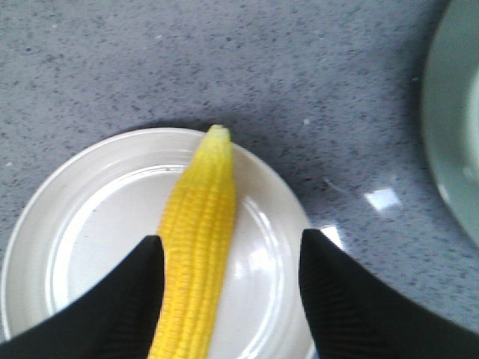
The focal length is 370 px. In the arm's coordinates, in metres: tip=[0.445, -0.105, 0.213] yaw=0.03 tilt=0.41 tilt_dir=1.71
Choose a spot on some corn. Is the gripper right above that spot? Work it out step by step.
Corn: pixel (195, 231)
Where the gripper would land: (235, 219)
Error right in the image ≈ -0.021 m
Error up in the image ≈ -0.005 m
Image right, in the arm's axes = (cos(yaw), sin(yaw)) = (cos(0.03), sin(0.03)) = (1.000, 0.030)
Image up, in the arm's axes = (-sin(yaw), cos(yaw)) = (-0.030, 1.000)
Move = error right × image right + error up × image up = -0.021 × (1.000, 0.030) + (-0.005) × (-0.030, 1.000) = (-0.021, -0.006) m
Target = tip + move = (0.445, -0.105) + (-0.021, -0.006) = (0.424, -0.111) m
Length of the move = √((-0.021)² + (-0.006)²) = 0.022 m
Lined up (within 0.02 m)? 0.022 ≥ 0.02, so no
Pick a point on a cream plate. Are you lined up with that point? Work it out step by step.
Cream plate: pixel (102, 201)
Where the gripper would land: (235, 219)
Error right in the image ≈ -0.090 m
Error up in the image ≈ 0.008 m
Image right, in the arm's axes = (cos(yaw), sin(yaw)) = (cos(0.03), sin(0.03)) = (1.000, 0.030)
Image up, in the arm's axes = (-sin(yaw), cos(yaw)) = (-0.030, 1.000)
Move = error right × image right + error up × image up = -0.090 × (1.000, 0.030) + 0.008 × (-0.030, 1.000) = (-0.090, 0.005) m
Target = tip + move = (0.445, -0.105) + (-0.090, 0.005) = (0.355, -0.100) m
Length of the move = √((-0.090)² + 0.005²) = 0.090 m
Lined up (within 0.02 m)? 0.090 ≥ 0.02, so no
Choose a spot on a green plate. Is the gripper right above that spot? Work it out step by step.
Green plate: pixel (451, 80)
Where the gripper would land: (235, 219)
Error right in the image ≈ 0.132 m
Error up in the image ≈ 0.085 m
Image right, in the arm's axes = (cos(yaw), sin(yaw)) = (cos(0.03), sin(0.03)) = (1.000, 0.030)
Image up, in the arm's axes = (-sin(yaw), cos(yaw)) = (-0.030, 1.000)
Move = error right × image right + error up × image up = 0.132 × (1.000, 0.030) + 0.085 × (-0.030, 1.000) = (0.129, 0.089) m
Target = tip + move = (0.445, -0.105) + (0.129, 0.089) = (0.574, -0.016) m
Length of the move = √(0.129² + 0.089²) = 0.157 m
Lined up (within 0.02 m)? 0.157 ≥ 0.02, so no
